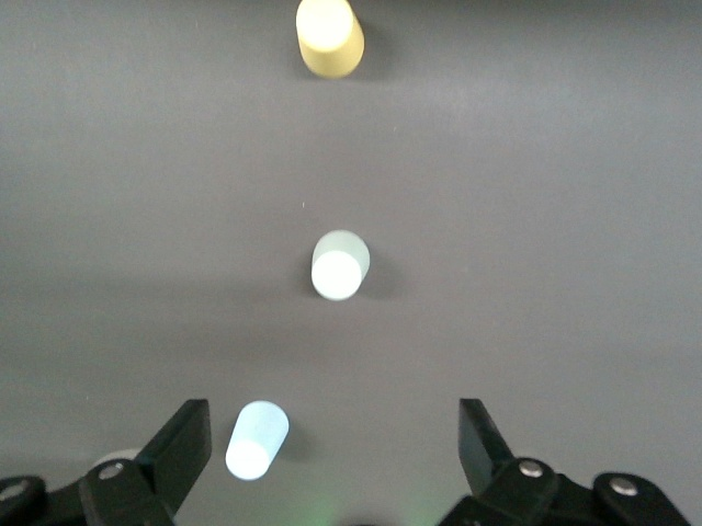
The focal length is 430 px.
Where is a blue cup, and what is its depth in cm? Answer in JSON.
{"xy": [256, 439], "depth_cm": 54.3}
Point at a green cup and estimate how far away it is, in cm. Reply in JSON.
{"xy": [339, 265], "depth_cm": 46.6}
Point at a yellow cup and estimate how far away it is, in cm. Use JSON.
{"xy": [328, 36], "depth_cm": 41.8}
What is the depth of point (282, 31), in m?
0.50
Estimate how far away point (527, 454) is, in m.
0.62
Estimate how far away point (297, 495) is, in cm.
65.1
